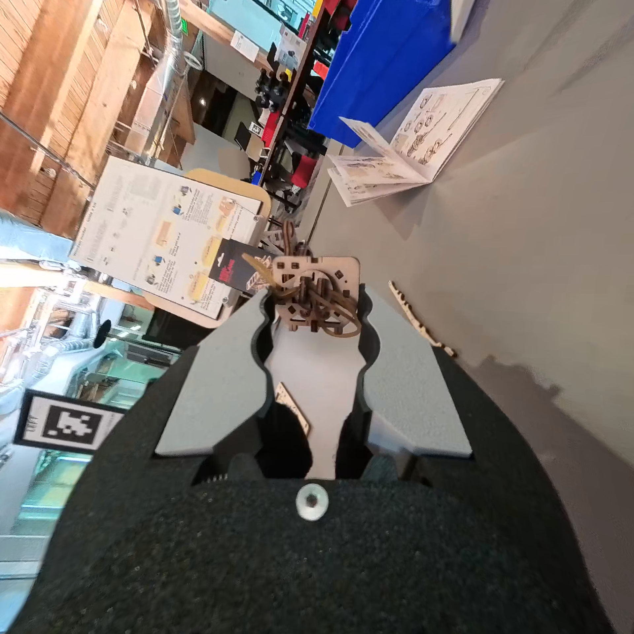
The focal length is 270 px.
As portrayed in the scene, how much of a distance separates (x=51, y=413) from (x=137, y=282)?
65.5 centimetres

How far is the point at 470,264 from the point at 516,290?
4.4 centimetres

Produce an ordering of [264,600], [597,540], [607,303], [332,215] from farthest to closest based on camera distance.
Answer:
[332,215] → [607,303] → [597,540] → [264,600]

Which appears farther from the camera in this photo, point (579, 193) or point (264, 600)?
point (579, 193)

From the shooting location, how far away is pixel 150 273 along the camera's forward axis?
631 millimetres

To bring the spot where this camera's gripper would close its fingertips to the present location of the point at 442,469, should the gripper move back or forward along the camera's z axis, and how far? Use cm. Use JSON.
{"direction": "back", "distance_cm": 9.4}

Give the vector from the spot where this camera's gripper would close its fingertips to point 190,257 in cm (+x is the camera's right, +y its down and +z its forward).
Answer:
(-29.2, -12.4, 46.3)

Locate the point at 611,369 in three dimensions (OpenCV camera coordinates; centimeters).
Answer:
(12.6, 2.2, 11.4)

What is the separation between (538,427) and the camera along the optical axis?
130 mm

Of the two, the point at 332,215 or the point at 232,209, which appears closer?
the point at 332,215

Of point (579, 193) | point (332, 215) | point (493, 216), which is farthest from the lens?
point (332, 215)

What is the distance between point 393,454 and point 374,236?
31.8cm

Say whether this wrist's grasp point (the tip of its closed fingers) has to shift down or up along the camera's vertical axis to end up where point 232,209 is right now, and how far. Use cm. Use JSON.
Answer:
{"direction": "up", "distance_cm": 23.0}

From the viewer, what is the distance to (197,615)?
3.8 cm

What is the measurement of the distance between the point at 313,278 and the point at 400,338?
55 mm

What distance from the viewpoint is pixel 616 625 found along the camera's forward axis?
9.2cm

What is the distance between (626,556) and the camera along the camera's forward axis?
9.5 centimetres

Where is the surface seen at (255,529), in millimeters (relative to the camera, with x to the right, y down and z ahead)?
(-11, 37, 46)

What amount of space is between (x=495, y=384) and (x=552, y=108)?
0.191m

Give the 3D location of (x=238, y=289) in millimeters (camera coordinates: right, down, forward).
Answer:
(-162, -57, 547)

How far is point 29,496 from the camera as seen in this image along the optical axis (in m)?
4.800

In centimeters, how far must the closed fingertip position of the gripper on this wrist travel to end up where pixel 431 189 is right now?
20.3

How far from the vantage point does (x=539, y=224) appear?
0.162 meters

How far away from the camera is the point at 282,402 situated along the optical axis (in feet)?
1.421

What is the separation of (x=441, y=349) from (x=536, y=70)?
259mm

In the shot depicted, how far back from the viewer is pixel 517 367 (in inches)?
5.78

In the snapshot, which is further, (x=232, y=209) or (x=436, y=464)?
(x=232, y=209)
